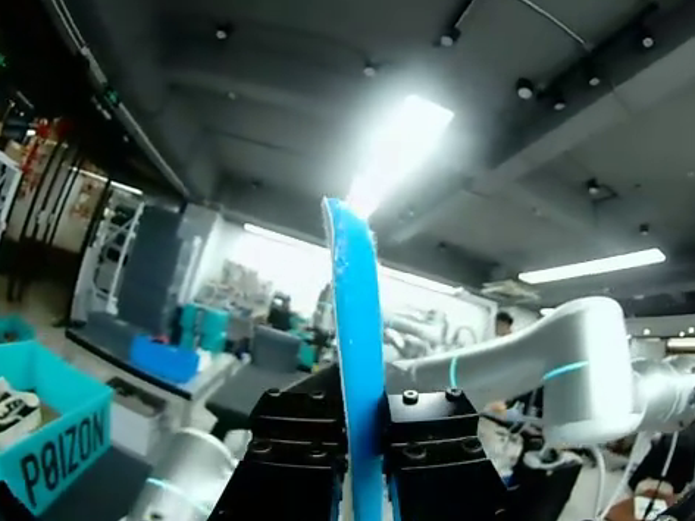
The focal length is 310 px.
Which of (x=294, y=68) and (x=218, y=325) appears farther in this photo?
(x=294, y=68)

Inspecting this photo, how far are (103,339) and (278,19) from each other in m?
2.496

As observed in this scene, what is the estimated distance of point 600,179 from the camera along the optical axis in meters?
2.309

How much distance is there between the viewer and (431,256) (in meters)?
4.731

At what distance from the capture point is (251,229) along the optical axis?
4843 mm

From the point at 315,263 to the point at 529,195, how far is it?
3.279m

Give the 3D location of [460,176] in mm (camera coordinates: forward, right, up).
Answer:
(2874, 1123, 833)

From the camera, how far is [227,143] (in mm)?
3783

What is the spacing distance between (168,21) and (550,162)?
156.85 inches

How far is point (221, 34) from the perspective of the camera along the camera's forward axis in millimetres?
2047

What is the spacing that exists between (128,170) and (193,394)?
4258mm

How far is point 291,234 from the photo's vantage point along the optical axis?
15.570 feet

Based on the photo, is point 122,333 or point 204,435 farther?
point 122,333

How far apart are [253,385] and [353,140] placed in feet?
8.141

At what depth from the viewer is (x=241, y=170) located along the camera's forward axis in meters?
4.406

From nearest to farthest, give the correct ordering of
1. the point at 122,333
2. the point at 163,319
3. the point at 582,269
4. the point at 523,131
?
the point at 122,333 < the point at 163,319 < the point at 523,131 < the point at 582,269

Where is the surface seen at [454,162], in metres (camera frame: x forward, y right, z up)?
(2.825, 1.051, 0.969)

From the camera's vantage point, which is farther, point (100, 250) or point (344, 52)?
point (100, 250)

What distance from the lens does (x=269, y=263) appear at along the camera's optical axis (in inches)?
187.80

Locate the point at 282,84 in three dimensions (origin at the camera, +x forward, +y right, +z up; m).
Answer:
(2.542, -0.626, 1.648)

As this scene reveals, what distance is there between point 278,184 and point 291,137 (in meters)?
1.269

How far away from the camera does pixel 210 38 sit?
2119mm

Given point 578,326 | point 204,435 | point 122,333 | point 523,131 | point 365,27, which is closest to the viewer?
point 578,326
